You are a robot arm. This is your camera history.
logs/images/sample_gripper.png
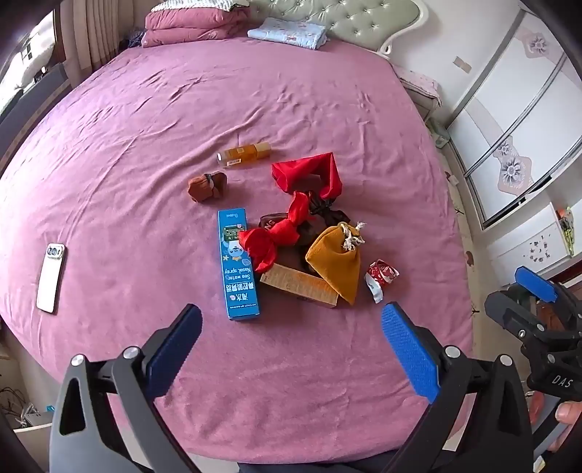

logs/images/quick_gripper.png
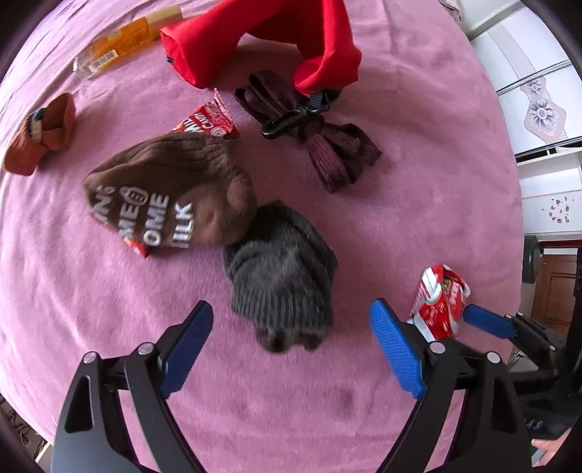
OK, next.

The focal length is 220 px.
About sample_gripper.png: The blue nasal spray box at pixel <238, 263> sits 329 mm from the camera.
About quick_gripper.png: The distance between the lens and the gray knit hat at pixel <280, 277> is 97 mm.
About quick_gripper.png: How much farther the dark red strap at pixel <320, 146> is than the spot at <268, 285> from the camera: 30 mm.
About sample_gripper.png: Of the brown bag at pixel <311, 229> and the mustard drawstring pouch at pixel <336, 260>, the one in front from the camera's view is the mustard drawstring pouch.
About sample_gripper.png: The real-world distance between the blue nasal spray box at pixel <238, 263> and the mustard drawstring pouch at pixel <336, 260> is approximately 147 mm.
